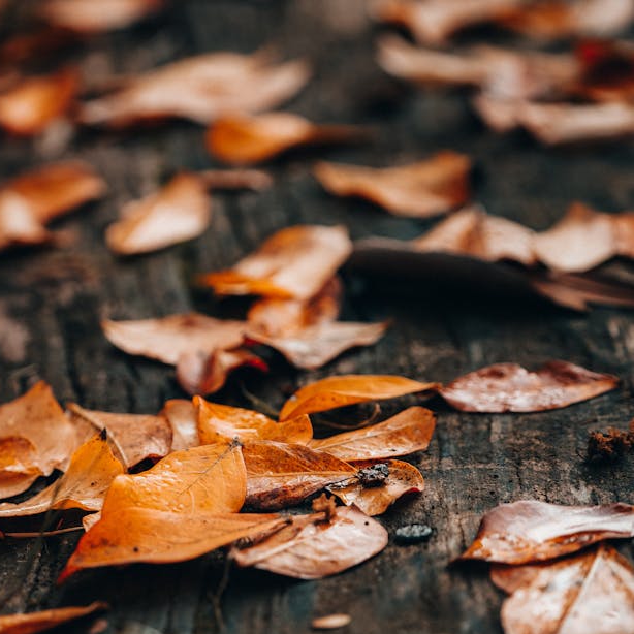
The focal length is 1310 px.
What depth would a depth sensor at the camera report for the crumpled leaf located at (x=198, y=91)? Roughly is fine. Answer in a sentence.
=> The crumpled leaf located at (x=198, y=91) sits about 53 cm away.
